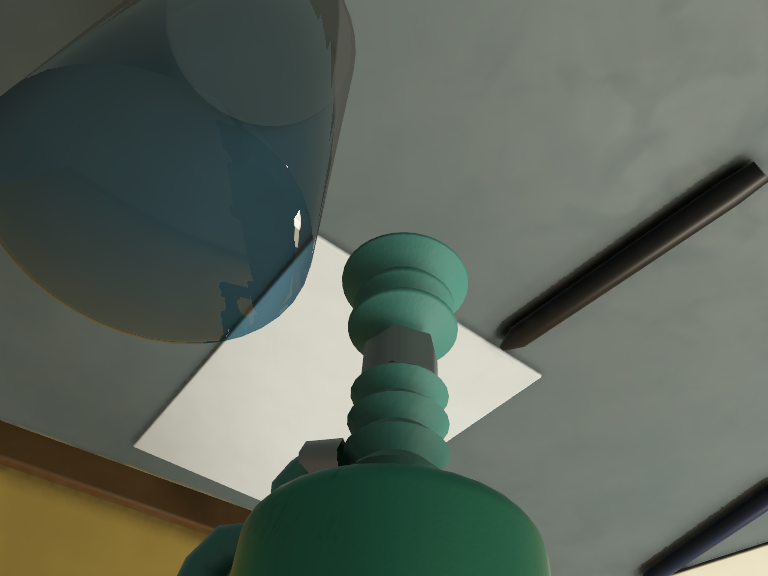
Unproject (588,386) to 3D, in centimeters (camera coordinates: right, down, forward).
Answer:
(11.5, 5.5, 35.2)

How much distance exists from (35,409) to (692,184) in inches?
15.42

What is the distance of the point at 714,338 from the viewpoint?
0.323m

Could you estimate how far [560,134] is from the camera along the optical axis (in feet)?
0.837

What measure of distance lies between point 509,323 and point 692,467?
175 mm

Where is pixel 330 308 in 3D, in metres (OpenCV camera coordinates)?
(-0.027, 0.010, 0.321)

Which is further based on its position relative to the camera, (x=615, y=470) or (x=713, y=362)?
(x=615, y=470)

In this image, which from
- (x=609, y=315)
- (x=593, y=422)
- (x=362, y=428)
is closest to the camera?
(x=362, y=428)

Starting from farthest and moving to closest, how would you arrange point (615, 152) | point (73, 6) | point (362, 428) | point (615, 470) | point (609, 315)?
point (615, 470)
point (609, 315)
point (615, 152)
point (73, 6)
point (362, 428)

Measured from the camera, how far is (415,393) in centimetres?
9.4

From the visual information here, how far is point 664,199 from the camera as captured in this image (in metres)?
0.272

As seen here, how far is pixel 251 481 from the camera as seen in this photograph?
0.429 metres

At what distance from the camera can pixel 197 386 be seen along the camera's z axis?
0.367 meters

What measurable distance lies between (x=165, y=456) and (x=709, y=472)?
35.1 centimetres

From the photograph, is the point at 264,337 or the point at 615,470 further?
the point at 615,470

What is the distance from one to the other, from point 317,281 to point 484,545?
0.818 ft

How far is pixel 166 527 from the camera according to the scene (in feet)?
5.559

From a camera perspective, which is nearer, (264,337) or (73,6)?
(73,6)

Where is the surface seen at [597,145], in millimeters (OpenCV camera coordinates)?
(87, -58, 257)

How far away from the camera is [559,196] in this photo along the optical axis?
0.899 feet

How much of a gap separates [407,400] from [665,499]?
396 millimetres

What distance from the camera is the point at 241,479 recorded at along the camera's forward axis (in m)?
0.428

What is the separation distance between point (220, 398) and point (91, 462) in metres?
1.479
